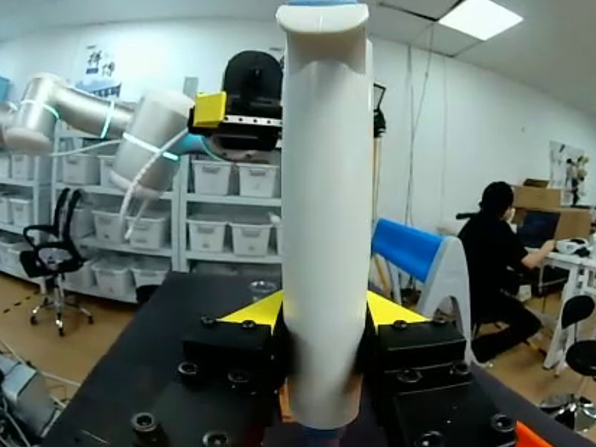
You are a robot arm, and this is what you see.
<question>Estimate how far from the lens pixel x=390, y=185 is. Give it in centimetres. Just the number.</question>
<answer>279.4</answer>
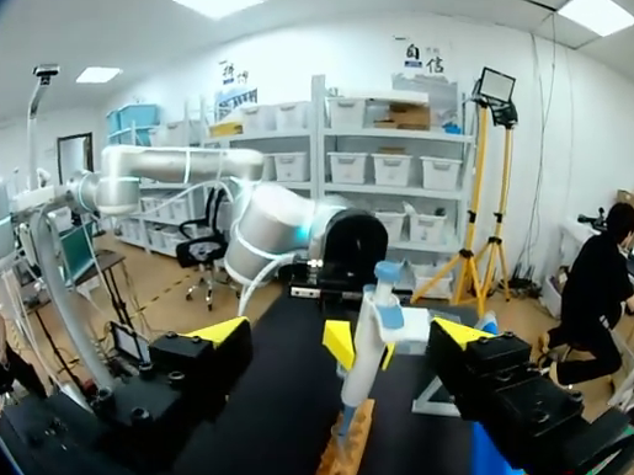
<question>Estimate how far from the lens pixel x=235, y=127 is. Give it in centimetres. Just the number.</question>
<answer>211.0</answer>
